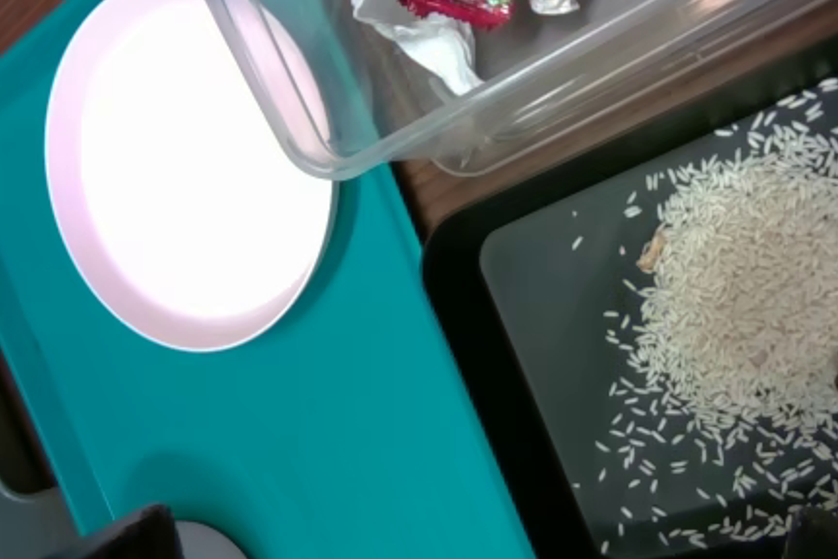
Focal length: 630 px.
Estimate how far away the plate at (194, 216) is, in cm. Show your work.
Actual size: about 18.3 cm
Edges: (75, 35), (271, 324)
Apparent size = sqrt((271 - 75)^2 + (324 - 35)^2) = 349 px
Depth = focal length * actual size / apparent size = 630 * 18.3 / 349 = 33.0 cm
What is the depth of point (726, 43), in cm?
24.0
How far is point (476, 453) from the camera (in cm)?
30.9
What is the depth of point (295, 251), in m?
0.318
